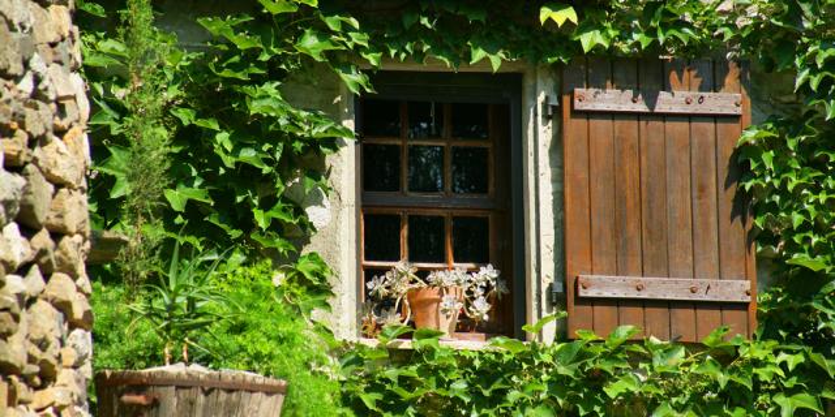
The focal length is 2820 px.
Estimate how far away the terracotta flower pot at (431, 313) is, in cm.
1255.2
